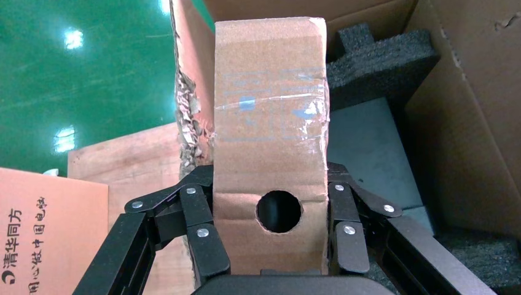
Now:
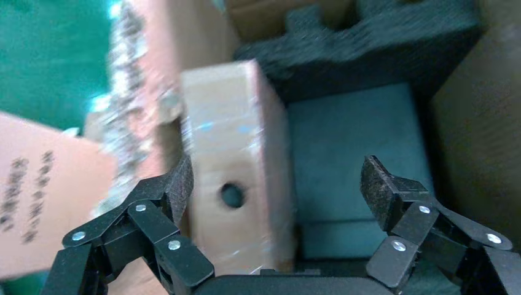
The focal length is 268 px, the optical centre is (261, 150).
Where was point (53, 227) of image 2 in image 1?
[53, 277]
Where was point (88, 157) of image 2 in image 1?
[80, 197]
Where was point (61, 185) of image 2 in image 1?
[57, 229]
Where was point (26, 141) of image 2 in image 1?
[19, 190]
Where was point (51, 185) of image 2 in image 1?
[47, 232]
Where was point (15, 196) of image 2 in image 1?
[13, 248]
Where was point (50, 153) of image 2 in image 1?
[43, 198]
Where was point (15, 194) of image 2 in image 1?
[14, 246]
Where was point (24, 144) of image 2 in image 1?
[17, 194]
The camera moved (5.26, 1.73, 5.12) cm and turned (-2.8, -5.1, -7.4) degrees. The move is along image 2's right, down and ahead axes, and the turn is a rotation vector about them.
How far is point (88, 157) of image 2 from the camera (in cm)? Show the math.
In image 1: (80, 197)
Lens distortion: small
Corrected for the turn = (80, 197) rotated by (2.8, 5.1, 7.4) degrees = (110, 161)
Disparity in x = 110 - 88 = 22 px
Pixels from centre = 110 - 261 = -151 px
Depth = (focal length × move right - pixels from centre × move ahead) / disparity = (268 × 5.26 - (-151) × 5.12) / 22 = (1409.68 - (-773.12)) / 22 = 2182.8 / 22 = 99.2 cm
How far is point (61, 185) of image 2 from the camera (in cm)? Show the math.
In image 1: (57, 229)
Lens distortion: small
Corrected for the turn = (57, 229) rotated by (2.8, 5.1, 7.4) degrees = (87, 187)
Disparity in x = 87 - 61 = 26 px
Pixels from centre = 87 - 261 = -174 px
Depth = (focal length × move right - pixels from centre × move ahead) / disparity = (268 × 5.26 - (-174) × 5.12) / 26 = (1409.68 - (-890.88)) / 26 = 2300.56 / 26 = 88.5 cm
